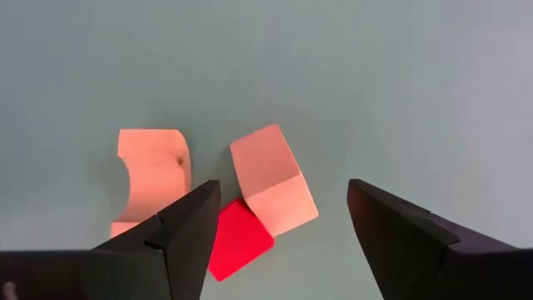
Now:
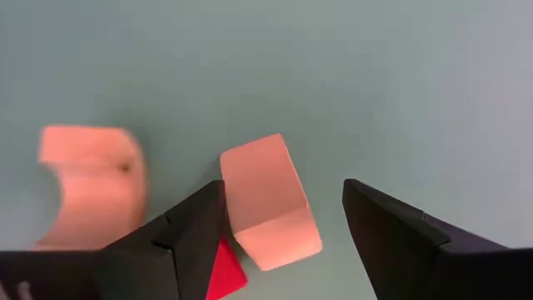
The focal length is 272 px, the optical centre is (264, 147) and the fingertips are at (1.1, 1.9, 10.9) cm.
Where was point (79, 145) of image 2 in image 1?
[145, 143]
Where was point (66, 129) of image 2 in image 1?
[135, 131]
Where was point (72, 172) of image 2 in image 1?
[140, 164]
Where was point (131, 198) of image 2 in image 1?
[184, 183]
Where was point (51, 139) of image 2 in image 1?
[123, 139]
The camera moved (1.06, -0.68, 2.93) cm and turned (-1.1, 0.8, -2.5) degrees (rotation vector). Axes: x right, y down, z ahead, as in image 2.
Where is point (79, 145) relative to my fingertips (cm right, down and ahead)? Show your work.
Match in image 1: (145, 143)
Lens distortion: small
Corrected for the turn = (145, 143) rotated by (1.1, -0.8, 2.5) degrees = (141, 132)
Shift in x = 141 − 79 = 62 px
Pixels from centre = 141 − 264 = -123 px
Depth = (focal length × move right − pixels from centre × move ahead) ÷ shift = (272 × 1.06 − (-123) × 2.93) ÷ 62 = (288.32 − (-360.39)) ÷ 62 = 648.71 ÷ 62 = 10.5 cm
Right of the camera = (x − centre x) × depth ÷ focal length = (79 − 264) × 10.5 ÷ 272 = -7.1 cm
Down from the camera = (y − centre y) × depth ÷ focal length = (145 − 147) × 10.5 ÷ 272 = -0.1 cm
From the fingertips = (right, down, depth) − fingertips = (-7.1, -0.1, 10.5) − (1.1, 1.9, 10.9) = (-8.2, -2.0, -0.4) cm
Is that point where the fingertips would close? no
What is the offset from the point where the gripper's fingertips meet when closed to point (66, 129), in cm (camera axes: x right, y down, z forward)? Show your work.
Match in image 1: (135, 131)
Lens distortion: small
Corrected for the turn = (135, 131) rotated by (1.1, -0.8, 2.5) degrees = (131, 120)
Shift in x = 131 − 66 = 65 px
Pixels from centre = 131 − 264 = -133 px
Depth = (focal length × move right − pixels from centre × move ahead) ÷ shift = (272 × 1.06 − (-133) × 2.93) ÷ 65 = (288.32 − (-389.69)) ÷ 65 = 678.01 ÷ 65 = 10.4 cm
Right of the camera = (x − centre x) × depth ÷ focal length = (66 − 264) × 10.4 ÷ 272 = -7.6 cm
Down from the camera = (y − centre y) × depth ÷ focal length = (129 − 147) × 10.4 ÷ 272 = -0.7 cm
From the fingertips = (right, down, depth) − fingertips = (-7.6, -0.7, 10.4) − (1.1, 1.9, 10.9) = (-8.7, -2.6, -0.5) cm
Is that point where the fingertips would close? no
